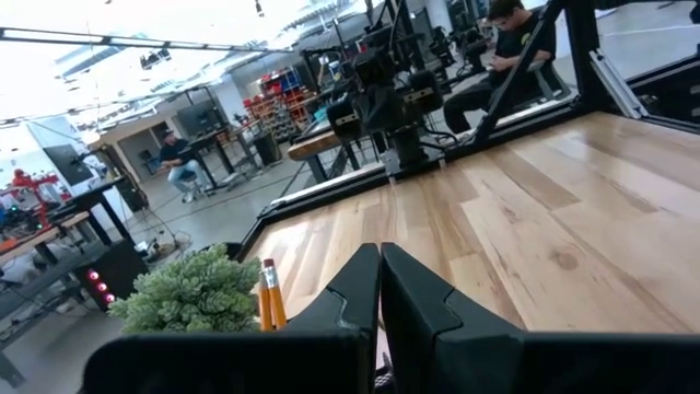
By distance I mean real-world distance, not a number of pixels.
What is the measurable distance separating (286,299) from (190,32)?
526.4 centimetres

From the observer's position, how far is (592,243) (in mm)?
362

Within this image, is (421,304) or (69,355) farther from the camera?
(69,355)

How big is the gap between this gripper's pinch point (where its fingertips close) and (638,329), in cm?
26.5

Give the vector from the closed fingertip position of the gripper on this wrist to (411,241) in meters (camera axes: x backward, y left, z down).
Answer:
(-0.403, -0.076, 0.040)

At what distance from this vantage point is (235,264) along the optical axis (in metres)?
0.375

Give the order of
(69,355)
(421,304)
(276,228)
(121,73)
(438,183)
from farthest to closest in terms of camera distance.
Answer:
(121,73) → (69,355) → (276,228) → (438,183) → (421,304)

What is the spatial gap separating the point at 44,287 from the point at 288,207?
3325mm

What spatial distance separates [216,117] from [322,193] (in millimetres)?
4791

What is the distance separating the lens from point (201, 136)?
5.136m

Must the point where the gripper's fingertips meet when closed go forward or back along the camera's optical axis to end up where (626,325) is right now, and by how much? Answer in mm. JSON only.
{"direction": "forward", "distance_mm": 159}

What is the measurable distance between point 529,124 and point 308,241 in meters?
0.502

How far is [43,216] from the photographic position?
3.361m

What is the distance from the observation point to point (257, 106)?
5.088 meters

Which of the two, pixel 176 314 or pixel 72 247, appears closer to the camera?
pixel 176 314

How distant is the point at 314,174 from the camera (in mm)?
1994

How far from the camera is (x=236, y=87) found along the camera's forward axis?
502.7cm

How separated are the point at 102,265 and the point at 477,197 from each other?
147.28 inches

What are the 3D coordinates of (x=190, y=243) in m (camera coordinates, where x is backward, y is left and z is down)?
(-4.012, 1.836, 0.491)

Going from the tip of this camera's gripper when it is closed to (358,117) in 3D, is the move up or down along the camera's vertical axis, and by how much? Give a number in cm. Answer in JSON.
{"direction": "up", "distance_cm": 16.8}

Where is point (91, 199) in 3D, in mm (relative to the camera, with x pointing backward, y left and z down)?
(-3712, 2763, -5)

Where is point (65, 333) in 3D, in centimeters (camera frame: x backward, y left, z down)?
(-323.9, 265.6, 122.9)

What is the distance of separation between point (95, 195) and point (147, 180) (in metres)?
1.253

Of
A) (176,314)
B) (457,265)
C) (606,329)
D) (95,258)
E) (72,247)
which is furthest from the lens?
(72,247)

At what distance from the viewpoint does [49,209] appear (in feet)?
11.251

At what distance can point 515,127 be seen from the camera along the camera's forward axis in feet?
2.399

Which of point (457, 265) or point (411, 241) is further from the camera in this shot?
point (411, 241)
